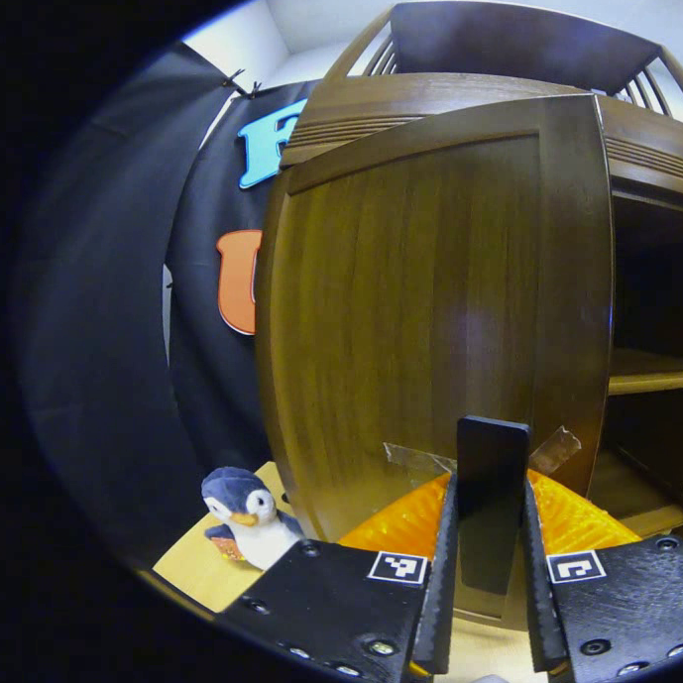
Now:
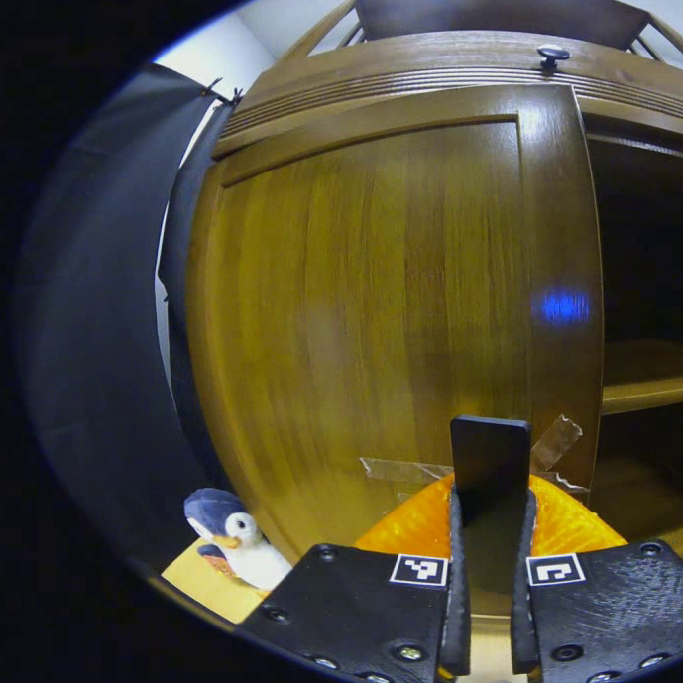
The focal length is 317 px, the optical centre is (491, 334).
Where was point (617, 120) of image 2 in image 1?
[607, 176]
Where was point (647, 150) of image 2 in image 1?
[624, 198]
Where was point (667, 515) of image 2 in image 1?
[633, 500]
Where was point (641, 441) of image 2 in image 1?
[610, 438]
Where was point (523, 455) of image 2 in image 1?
on the gripper
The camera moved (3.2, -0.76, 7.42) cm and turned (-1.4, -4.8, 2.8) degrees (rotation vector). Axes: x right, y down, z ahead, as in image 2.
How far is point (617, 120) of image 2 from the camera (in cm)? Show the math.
Match in image 1: (607, 176)
Lens distortion: too large to triangulate
Depth by eye ≈ 16.4 cm
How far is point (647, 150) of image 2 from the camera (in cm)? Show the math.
Match in image 1: (624, 198)
Lens distortion: too large to triangulate
Depth by eye ≈ 18.5 cm
